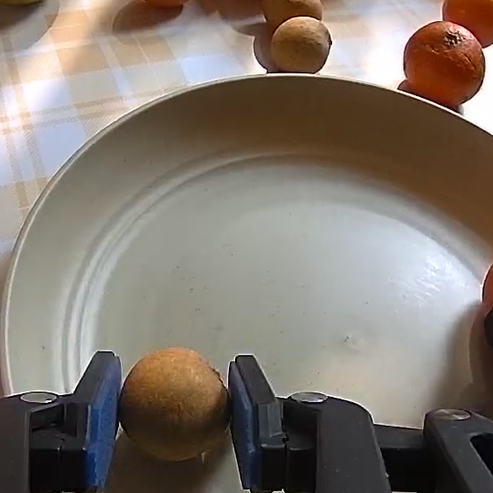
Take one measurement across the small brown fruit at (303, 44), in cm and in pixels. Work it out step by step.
True span ~ 2.5 cm
Endpoints: (270, 43), (330, 45)
Span in the image = sqrt((330 - 270)**2 + (45 - 43)**2) = 60 px
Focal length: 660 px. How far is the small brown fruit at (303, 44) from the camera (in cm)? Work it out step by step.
Distance from the camera = focal length * true span / span in the image = 660 * 2.5 / 60 = 27.5 cm
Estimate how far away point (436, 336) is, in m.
0.190
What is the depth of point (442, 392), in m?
0.178
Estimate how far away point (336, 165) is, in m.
0.231
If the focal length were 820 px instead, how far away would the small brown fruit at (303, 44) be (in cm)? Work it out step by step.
Distance from the camera = focal length * true span / span in the image = 820 * 2.5 / 60 = 34.2 cm
